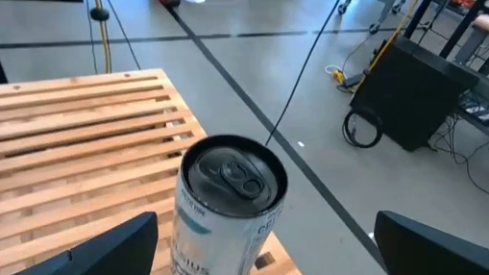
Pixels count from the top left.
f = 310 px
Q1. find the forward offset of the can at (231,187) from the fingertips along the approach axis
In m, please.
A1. approximately 0.043 m

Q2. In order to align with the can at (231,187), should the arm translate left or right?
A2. left

